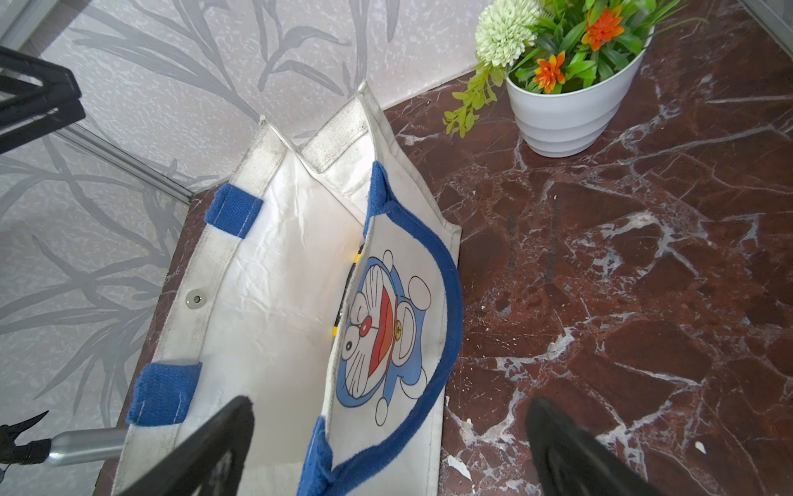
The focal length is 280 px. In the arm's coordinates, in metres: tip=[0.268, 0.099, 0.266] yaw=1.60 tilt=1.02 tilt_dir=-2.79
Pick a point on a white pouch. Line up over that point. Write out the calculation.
White pouch: at (265, 301)
Where the gripper would land: (495, 407)
Error right in the image ~ -0.188 m
Error up in the image ~ 0.089 m
Image right, in the arm's axes = (cos(yaw), sin(yaw)) = (cos(1.60), sin(1.60)) = (-0.029, 1.000)
Image up, in the arm's axes = (-sin(yaw), cos(yaw)) = (-1.000, -0.029)
Move = error right * image right + error up * image up = -0.188 * (-0.029, 1.000) + 0.089 * (-1.000, -0.029) = (-0.084, -0.191) m
Goal = tip + move = (0.268, 0.099) + (-0.084, -0.191) = (0.184, -0.092) m
Length of the move = sqrt((-0.084)**2 + (-0.191)**2) = 0.209 m
Lined up already (within 0.02 m)? 0.209 >= 0.02, so no
